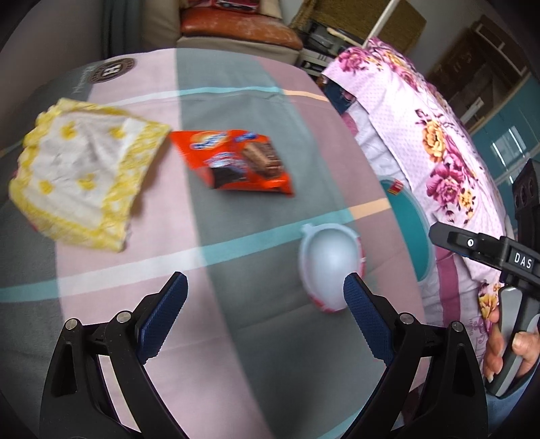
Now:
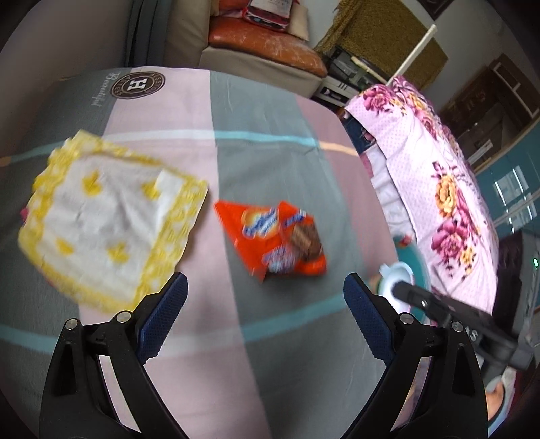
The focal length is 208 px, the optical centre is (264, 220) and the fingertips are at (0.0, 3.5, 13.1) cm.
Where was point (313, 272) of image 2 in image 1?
[273, 185]
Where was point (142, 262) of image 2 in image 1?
[107, 188]
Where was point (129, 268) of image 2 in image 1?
[95, 194]
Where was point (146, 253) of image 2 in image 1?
[111, 180]
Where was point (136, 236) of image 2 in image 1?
[103, 167]
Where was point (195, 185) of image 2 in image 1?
[157, 127]
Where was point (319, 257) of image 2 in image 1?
[280, 174]
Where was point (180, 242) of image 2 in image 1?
[140, 168]
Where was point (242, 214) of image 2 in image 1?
[193, 136]
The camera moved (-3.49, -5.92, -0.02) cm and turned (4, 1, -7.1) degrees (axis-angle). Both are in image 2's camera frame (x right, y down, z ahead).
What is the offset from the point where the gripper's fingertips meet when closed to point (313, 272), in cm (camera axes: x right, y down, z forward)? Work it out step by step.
Match in image 1: (273, 185)
Lens distortion: small
Corrected for the turn = (273, 185) rotated by (-4, -1, 7.1) degrees = (273, 201)
Disparity in y = 201 - 272 = -71 px
Pixels from centre = 201 - 220 = -19 px
Depth = (focal length * move down - pixels from centre * move ahead) / disparity = (208 * (-5.92) - (-19) * (-0.02)) / (-71) = (-1231.36 - 0.38) / (-71) = -1231.74 / (-71) = 17.3 cm
Right of the camera: about 4.3 cm
Down from the camera: about 4.5 cm
From the fingertips = (right, down, depth) - fingertips = (4.3, 4.5, 17.3) - (0.0, 3.5, 13.1) = (4.3, 1.0, 4.2) cm
Would the fingertips close on that exact spot? no
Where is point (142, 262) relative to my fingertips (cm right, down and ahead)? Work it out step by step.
Match in image 1: (107, 188)
Lens distortion: too large to triangulate
Estimated depth: about 12.4 cm
Right of the camera: about -8.4 cm
Down from the camera: about 2.9 cm
From the fingertips = (right, down, depth) - fingertips = (-8.4, 2.9, 12.4) - (0.0, 3.5, 13.1) = (-8.4, -0.6, -0.7) cm
Would the fingertips close on that exact spot? no
